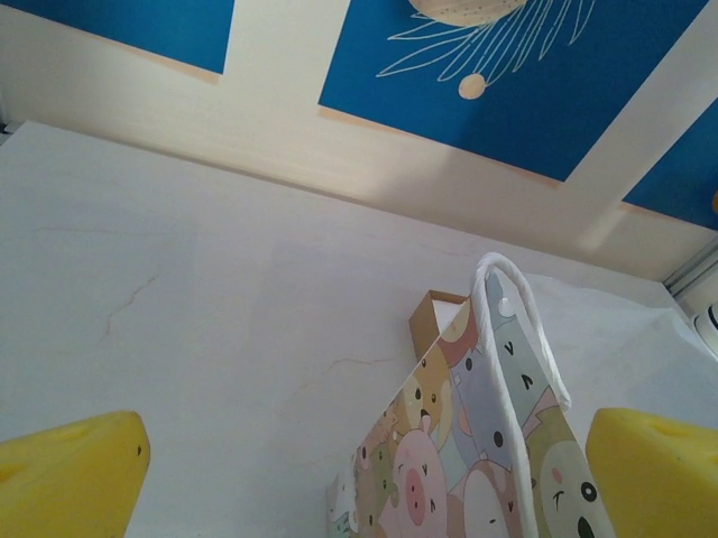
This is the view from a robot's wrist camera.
what's the gap in depth from the surface at x=154, y=237 to the surface at x=569, y=235
In meters, please. Use a full sentence.
Seen from the camera, the surface at x=569, y=235 lies further off than the surface at x=154, y=237 by about 0.302 metres.
what's the gap in depth from the surface at x=542, y=472 to the surface at x=220, y=309
In meters, please. Use a full sentence.
Seen from the camera, the surface at x=220, y=309 lies further off than the surface at x=542, y=472 by about 0.307 metres.
what's the gap in depth from the surface at x=18, y=229 to the surface at x=532, y=70
In meters, please. Use a full sentence.
Seen from the camera, the surface at x=532, y=70 lies further off than the surface at x=18, y=229 by about 0.140 metres.
How far are the surface at x=569, y=235 and the surface at x=342, y=302 from each other? In meters, please. Use a full sentence.
The Euclidean distance from the surface at x=569, y=235 to the surface at x=342, y=302 measures 0.492 metres.
If you stretched a string from the surface at x=542, y=472 straight to the surface at x=532, y=70, how long would it be? In meters, please. Use a full sentence.
Taking depth into account, the surface at x=542, y=472 and the surface at x=532, y=70 are 0.566 metres apart.
Work out how far the surface at x=342, y=302 is from the camera's viewpoint. In meters, please. Use a full sentence.
Looking through the camera, the surface at x=342, y=302 is about 0.527 metres away.
